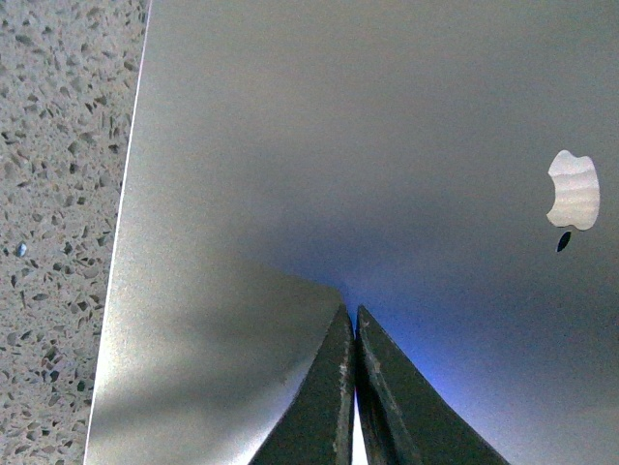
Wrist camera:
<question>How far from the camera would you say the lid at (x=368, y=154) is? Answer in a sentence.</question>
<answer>Looking through the camera, the lid at (x=368, y=154) is about 4.2 in away.</answer>
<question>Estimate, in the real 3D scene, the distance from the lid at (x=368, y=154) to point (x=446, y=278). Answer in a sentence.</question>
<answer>The lid at (x=368, y=154) and point (x=446, y=278) are 1.7 in apart.</answer>
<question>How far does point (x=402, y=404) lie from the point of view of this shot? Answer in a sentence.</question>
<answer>The camera depth at point (x=402, y=404) is 2.5 in.</answer>
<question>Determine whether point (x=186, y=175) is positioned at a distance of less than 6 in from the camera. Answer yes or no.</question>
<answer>Yes.</answer>
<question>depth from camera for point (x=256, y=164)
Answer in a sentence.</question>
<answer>Seen from the camera, point (x=256, y=164) lies at a depth of 3.8 in.</answer>
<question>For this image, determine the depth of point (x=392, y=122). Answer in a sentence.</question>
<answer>From the viewpoint of this photo, point (x=392, y=122) is 4.2 in away.</answer>
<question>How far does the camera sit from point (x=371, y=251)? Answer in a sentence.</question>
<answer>The depth of point (x=371, y=251) is 4.2 in.</answer>
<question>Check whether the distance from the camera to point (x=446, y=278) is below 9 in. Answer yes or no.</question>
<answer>Yes.</answer>
